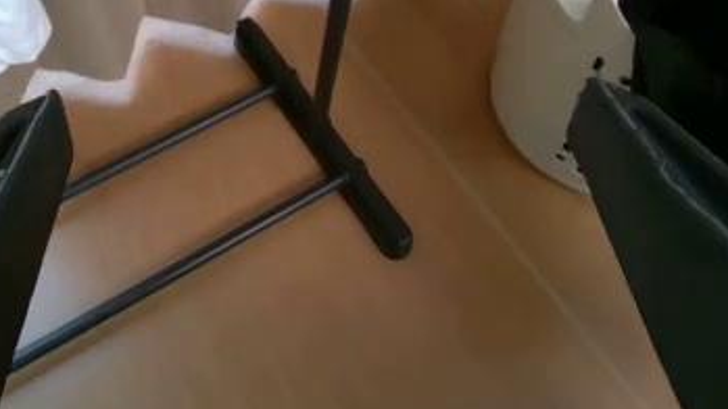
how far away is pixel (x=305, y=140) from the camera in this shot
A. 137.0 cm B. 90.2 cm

B. 90.2 cm

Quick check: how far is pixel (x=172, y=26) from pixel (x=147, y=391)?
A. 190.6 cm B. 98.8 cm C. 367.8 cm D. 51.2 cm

D. 51.2 cm

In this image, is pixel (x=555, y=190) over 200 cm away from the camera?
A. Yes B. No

B. No

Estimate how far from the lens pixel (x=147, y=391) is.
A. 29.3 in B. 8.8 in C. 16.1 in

A. 29.3 in

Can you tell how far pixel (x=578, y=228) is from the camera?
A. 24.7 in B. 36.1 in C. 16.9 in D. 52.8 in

B. 36.1 in

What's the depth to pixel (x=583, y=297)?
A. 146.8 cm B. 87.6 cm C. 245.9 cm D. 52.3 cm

B. 87.6 cm

